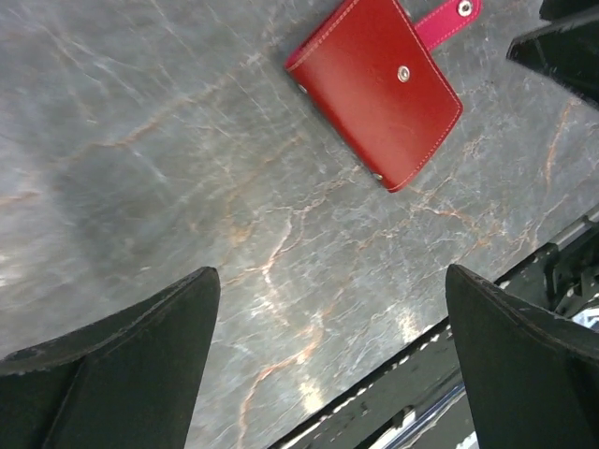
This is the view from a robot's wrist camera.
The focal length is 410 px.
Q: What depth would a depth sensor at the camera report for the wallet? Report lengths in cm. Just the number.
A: 22.9
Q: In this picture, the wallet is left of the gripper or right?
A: right
